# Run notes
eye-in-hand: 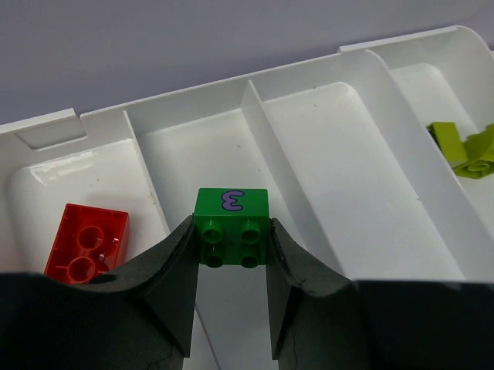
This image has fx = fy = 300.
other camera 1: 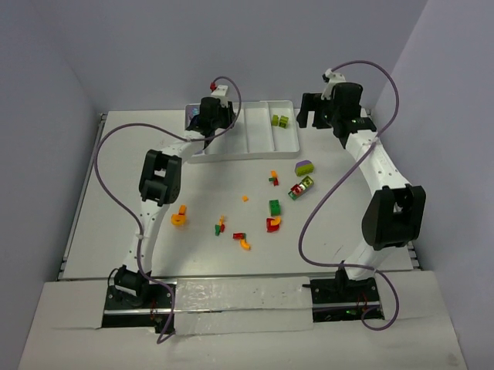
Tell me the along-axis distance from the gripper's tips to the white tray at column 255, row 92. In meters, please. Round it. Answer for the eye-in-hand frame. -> 0.09
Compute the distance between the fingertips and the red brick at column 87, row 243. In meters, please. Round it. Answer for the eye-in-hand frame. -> 0.08
